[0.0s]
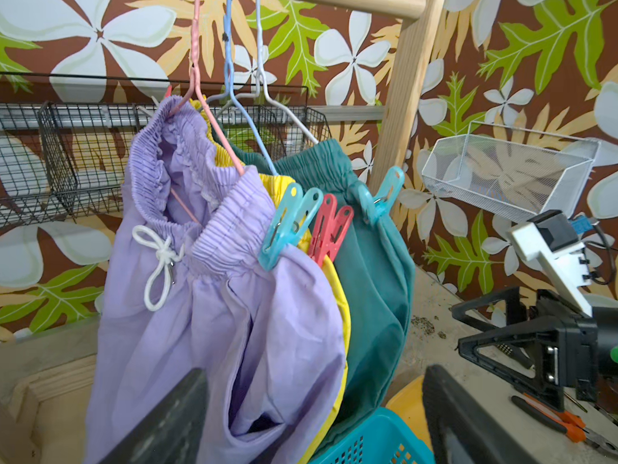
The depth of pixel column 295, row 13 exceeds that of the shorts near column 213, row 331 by 32.8 centimeters.
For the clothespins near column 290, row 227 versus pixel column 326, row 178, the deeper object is pixel column 326, row 178.
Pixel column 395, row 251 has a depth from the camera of 20.6 centimeters.
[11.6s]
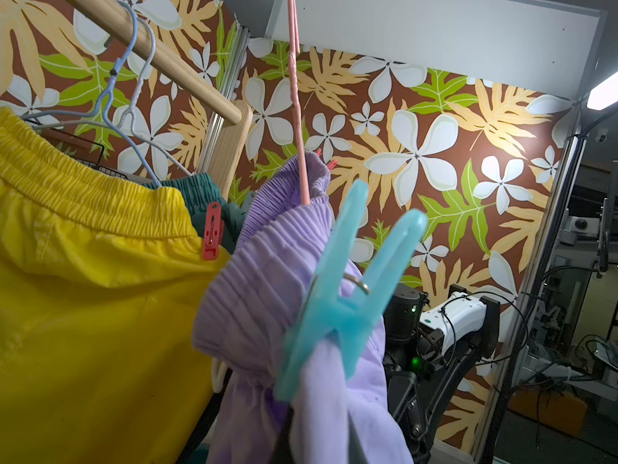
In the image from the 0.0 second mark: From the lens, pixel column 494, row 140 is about 64.6 centimeters away.
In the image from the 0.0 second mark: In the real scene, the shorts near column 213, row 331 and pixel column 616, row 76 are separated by 71.3 centimeters, point to point.
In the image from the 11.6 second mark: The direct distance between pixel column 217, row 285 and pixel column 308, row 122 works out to 85.8 centimeters.
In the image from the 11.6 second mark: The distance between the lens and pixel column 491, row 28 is 79.3 centimeters.
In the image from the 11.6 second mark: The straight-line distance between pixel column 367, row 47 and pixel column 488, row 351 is 82.8 centimeters.
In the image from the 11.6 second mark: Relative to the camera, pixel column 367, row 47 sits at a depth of 85.2 centimeters.
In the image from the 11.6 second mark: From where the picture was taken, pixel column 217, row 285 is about 10.3 centimeters away.
